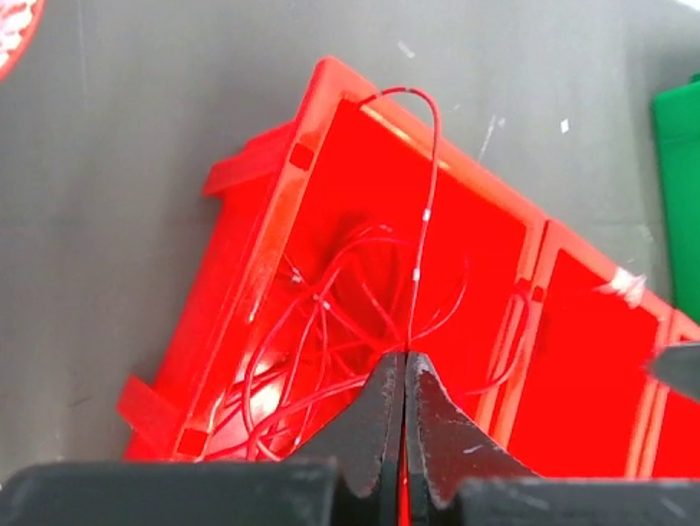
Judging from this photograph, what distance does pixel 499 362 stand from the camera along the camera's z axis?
224mm

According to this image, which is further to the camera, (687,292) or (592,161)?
(687,292)

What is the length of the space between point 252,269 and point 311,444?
87mm

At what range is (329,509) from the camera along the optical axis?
36 mm

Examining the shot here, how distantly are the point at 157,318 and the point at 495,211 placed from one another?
142 millimetres

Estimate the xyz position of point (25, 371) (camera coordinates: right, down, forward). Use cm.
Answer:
(-11.4, 3.8, 20.5)

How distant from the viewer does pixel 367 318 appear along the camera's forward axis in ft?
0.870

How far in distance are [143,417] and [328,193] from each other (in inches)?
4.84

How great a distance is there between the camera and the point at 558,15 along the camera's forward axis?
367 mm

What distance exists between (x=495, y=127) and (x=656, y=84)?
0.649 feet

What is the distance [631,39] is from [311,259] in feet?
1.063

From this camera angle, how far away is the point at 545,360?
0.344 meters

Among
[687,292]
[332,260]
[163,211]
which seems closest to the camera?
[163,211]

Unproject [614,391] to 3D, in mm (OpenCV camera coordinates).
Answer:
(149, 73, 301)

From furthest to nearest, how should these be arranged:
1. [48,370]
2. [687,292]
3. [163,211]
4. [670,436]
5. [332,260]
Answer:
[687,292] > [670,436] > [332,260] > [163,211] > [48,370]

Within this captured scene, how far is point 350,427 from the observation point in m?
0.093

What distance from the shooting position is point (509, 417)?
0.224m

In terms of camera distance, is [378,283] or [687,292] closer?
[378,283]

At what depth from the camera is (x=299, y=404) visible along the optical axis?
9.18 inches

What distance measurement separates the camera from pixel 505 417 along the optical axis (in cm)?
22.3

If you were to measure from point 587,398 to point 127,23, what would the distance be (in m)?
0.293

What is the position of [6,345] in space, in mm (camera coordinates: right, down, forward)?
(-118, 29, 202)

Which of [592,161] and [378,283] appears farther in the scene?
[592,161]
